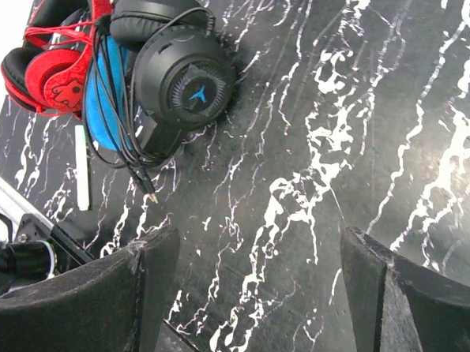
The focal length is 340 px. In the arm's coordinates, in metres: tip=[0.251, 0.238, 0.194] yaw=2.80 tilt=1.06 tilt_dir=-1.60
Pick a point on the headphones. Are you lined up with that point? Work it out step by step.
Headphones: at (43, 73)
Going straight down, the gripper lands at: (361, 230)
Offset right in the image ≈ -0.359 m
Offset up in the image ≈ 0.195 m
Image right, in the arm's axes = (cos(yaw), sin(yaw)) = (cos(2.80), sin(2.80)) = (-0.942, 0.335)
Image up, in the arm's axes = (-sin(yaw), cos(yaw)) = (-0.335, -0.942)
Move = offset right × image right + offset up × image up = -0.359 × (-0.942, 0.335) + 0.195 × (-0.335, -0.942) = (0.273, -0.304) m
New position = tip + move = (0.251, 0.238) + (0.273, -0.304) = (0.524, -0.066) m
Distance to move = √(0.273² + (-0.304)²) = 0.409 m
Lined up (within 0.02 m)? 0.409 ≥ 0.02, so no
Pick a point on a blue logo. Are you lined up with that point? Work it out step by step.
Blue logo: at (199, 95)
Going straight down, the gripper lands at: (361, 230)
Offset right in the image ≈ -0.137 m
Offset up in the image ≈ 0.132 m
Image right, in the arm's axes = (cos(yaw), sin(yaw)) = (cos(2.80), sin(2.80)) = (-0.942, 0.335)
Image up, in the arm's axes = (-sin(yaw), cos(yaw)) = (-0.335, -0.942)
Move = offset right × image right + offset up × image up = -0.137 × (-0.942, 0.335) + 0.132 × (-0.335, -0.942) = (0.085, -0.170) m
New position = tip + move = (0.251, 0.238) + (0.085, -0.170) = (0.336, 0.068) m
Distance to move = √(0.085² + (-0.170)²) = 0.190 m
Lined up (within 0.02 m)? 0.190 ≥ 0.02, so no
